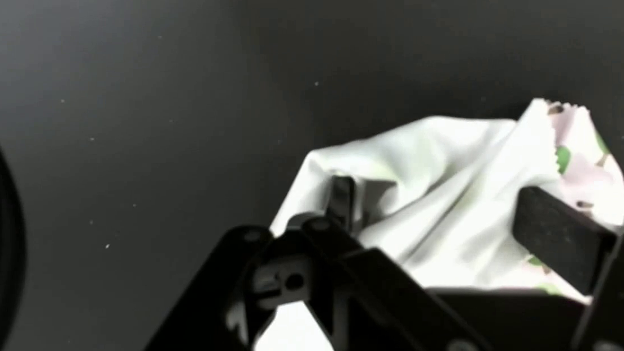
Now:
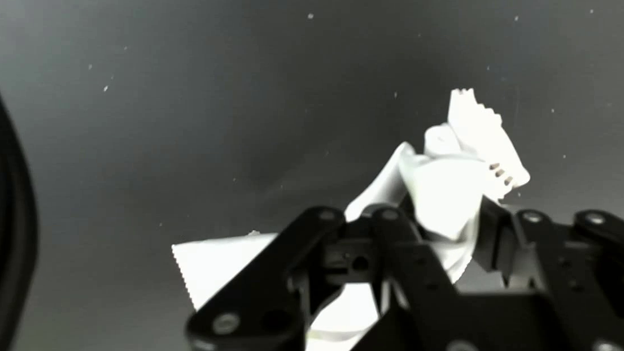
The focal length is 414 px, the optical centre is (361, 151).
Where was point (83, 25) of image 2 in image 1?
[88, 180]
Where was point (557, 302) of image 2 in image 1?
on the gripper
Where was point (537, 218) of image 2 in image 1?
on the gripper
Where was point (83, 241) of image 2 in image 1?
out of view
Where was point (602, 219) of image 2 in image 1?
on the gripper
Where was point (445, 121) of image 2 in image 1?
hidden
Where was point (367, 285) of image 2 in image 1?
moved
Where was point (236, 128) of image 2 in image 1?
hidden
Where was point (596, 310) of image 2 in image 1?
on the gripper
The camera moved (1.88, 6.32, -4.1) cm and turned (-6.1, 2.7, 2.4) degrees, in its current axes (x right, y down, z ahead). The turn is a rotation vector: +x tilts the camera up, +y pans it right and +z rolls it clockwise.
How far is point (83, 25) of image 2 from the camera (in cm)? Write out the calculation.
Same point in image 1: (88, 180)
Lens distortion: small
Corrected for the turn = (88, 180) rotated by (6.1, -2.7, -2.4) degrees = (61, 148)
Disparity in y = 148 - 25 = 123 px
Pixels from centre = 148 - 151 = -3 px
Depth = (focal length * move down - pixels from centre * move ahead) / disparity = (414 * 6.32 - (-3) * (-4.1)) / 123 = (2616.48 - 12.3) / 123 = 2604.18 / 123 = 21.2 cm
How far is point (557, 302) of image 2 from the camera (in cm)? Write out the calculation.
Same point in image 1: it moves with the camera, so can't triangulate
Depth by eye ≈ 8.3 cm
